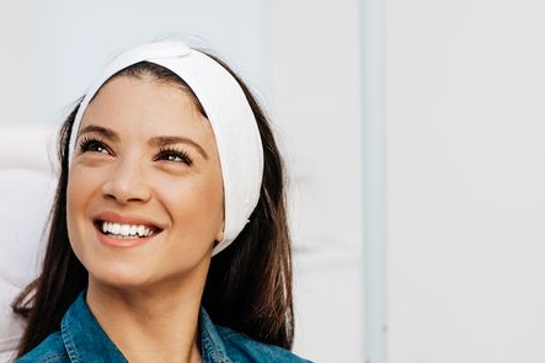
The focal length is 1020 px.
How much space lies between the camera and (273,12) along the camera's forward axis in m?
2.64

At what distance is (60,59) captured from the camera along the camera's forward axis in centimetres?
227

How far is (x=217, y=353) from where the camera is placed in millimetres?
1203

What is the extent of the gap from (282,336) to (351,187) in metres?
1.20

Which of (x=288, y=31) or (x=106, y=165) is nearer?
(x=106, y=165)

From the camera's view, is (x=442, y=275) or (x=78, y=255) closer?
(x=78, y=255)

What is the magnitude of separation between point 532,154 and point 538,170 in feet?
0.12

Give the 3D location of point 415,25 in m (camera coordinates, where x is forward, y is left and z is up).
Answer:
(2.39, -0.32, 0.35)

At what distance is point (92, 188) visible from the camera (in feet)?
3.67

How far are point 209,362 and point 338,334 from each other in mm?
1240

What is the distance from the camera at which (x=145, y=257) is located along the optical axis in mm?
1104

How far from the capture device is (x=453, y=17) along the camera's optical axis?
232cm

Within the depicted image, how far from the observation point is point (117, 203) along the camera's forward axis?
1111 millimetres

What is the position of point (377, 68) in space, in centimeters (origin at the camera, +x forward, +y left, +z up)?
(179, -18, 19)

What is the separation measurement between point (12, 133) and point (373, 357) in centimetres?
77

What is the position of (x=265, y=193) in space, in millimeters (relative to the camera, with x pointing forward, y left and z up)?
(1359, 10, -17)

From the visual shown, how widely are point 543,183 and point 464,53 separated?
330 millimetres

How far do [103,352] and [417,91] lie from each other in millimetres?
1437

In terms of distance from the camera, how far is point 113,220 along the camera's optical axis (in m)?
1.11

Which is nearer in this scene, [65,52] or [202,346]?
[202,346]

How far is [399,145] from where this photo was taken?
2454 millimetres
